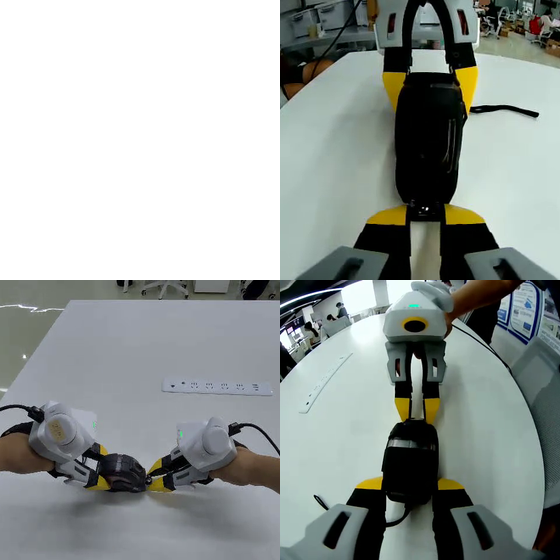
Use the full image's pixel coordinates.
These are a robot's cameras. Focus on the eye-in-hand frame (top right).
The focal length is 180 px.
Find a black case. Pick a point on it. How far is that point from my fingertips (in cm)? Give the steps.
Where the fingertips would meet: pixel (434, 202), depth ≈ 12.5 cm
Black case: pixel (427, 134), depth ≈ 9.8 cm
Forward = object depth - fingertip depth = 9.8 - 12.5 = -2.7 cm
Right of the fingertips ≈ -0.5 cm
Down from the fingertips ≈ -5.4 cm
Total distance = sqrt(forward^2 + right^2 + down^2) = sqrt((-2.7)^2 + (-0.5)^2 + (-5.4)^2) = 6.1 cm
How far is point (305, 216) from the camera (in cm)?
11.3
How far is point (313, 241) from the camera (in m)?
0.097
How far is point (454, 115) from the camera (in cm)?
10.0
